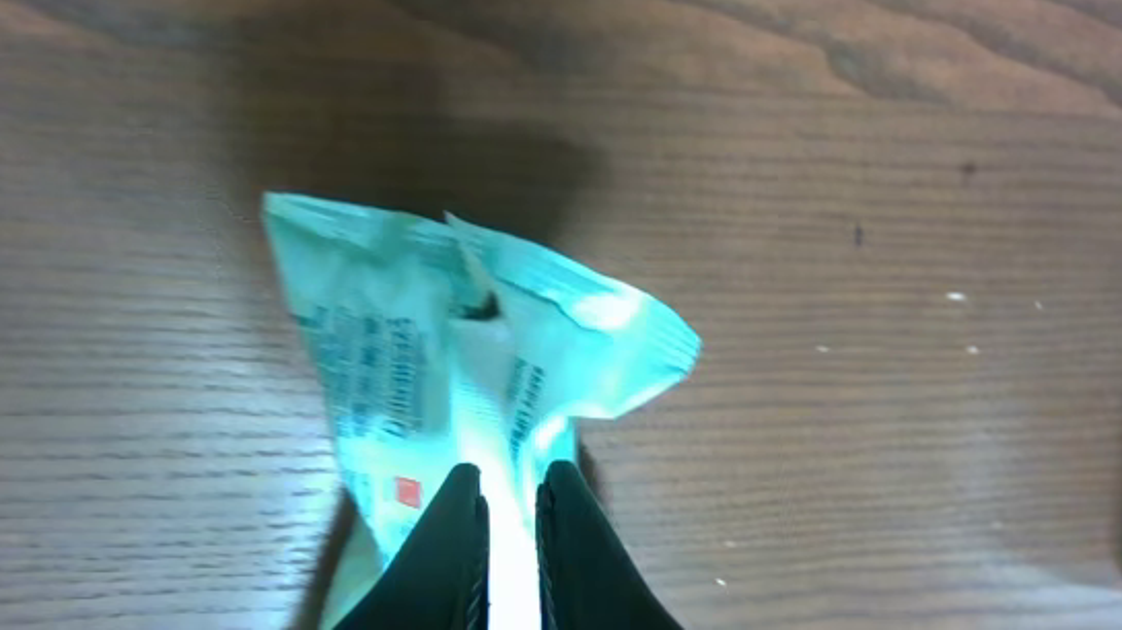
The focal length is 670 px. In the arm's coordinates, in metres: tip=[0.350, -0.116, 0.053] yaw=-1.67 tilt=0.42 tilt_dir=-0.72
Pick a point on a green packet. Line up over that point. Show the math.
Green packet: at (480, 342)
Where the gripper would land: (446, 373)
Gap right in the picture ~ 0.001 m
Gap up in the picture ~ 0.015 m
Picture right, in the arm's axes = (cos(yaw), sin(yaw)) = (cos(-1.67), sin(-1.67)) = (-0.099, -0.995)
Picture up, in the arm's axes = (-sin(yaw), cos(yaw)) = (0.995, -0.099)
Move = gap right * picture right + gap up * picture up = 0.001 * (-0.099, -0.995) + 0.015 * (0.995, -0.099) = (0.015, -0.002) m
Goal = tip + move = (0.350, -0.116) + (0.015, -0.002) = (0.365, -0.118) m
Distance to move = sqrt(0.015**2 + (-0.002)**2) = 0.015 m
Lined up already (within 0.02 m)? 0.015 < 0.02, so yes
